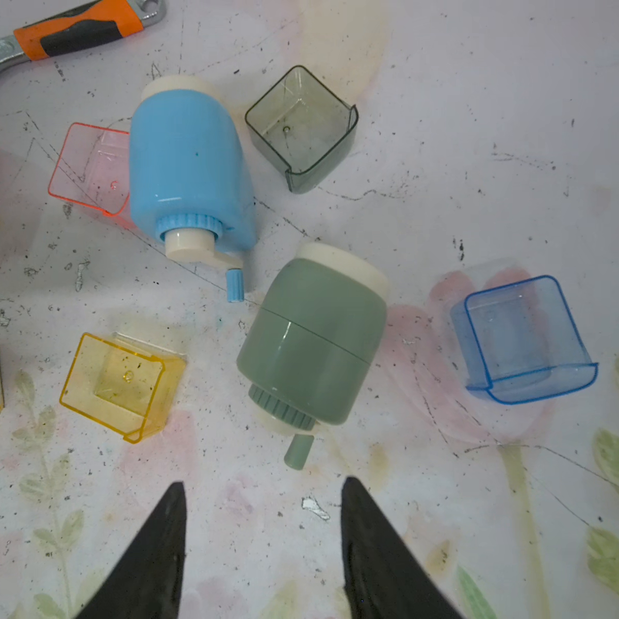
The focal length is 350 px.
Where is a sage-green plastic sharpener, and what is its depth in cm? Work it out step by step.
Position in the image: (314, 336)
Edges: (278, 418), (352, 254)
Size in the image = √((352 − 278)² + (418 − 254)²) = 180 px
Real size ≈ 7.3 cm
Depth = focal length × real size ÷ size in the image = 350 × 7.3 ÷ 180 = 14.2 cm
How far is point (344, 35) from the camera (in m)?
0.250
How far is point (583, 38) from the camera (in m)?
0.227
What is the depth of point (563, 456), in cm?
20.0
